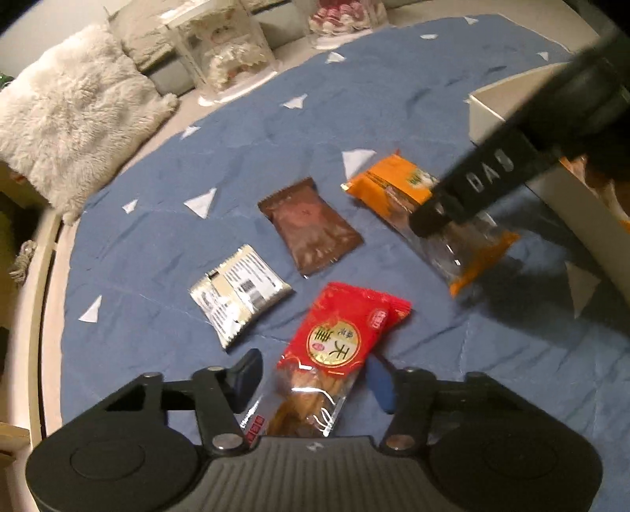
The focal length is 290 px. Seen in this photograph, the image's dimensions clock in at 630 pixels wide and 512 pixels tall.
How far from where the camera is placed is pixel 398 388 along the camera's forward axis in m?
0.09

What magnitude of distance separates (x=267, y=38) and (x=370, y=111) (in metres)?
0.51

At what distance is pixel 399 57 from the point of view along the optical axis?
1.058 ft

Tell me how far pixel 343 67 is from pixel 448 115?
19.9 cm

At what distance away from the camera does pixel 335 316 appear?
16.7 centimetres

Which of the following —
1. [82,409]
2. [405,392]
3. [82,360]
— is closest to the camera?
[405,392]

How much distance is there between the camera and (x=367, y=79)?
1.032ft

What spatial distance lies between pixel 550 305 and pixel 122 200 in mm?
507

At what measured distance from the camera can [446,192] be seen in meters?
0.10

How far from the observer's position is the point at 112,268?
0.940ft

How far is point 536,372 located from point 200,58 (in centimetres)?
67.8

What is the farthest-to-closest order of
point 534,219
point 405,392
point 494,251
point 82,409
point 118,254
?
point 118,254 > point 82,409 > point 534,219 > point 494,251 > point 405,392

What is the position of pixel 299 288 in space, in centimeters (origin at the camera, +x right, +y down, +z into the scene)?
(-1.1, 0.1, 21.6)

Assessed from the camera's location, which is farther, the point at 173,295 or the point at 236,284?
the point at 173,295

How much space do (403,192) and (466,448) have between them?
0.17 meters

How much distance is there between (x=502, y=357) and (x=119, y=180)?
55.5 cm

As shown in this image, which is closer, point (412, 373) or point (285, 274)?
point (412, 373)

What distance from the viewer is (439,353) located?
0.549 ft

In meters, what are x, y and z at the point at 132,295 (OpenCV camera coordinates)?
(-0.183, 0.008, 0.257)

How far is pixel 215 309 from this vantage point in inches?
8.45

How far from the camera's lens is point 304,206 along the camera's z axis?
0.795 ft

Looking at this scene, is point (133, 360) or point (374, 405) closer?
point (374, 405)

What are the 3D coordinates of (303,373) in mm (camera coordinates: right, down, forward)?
(-6, 45, 149)
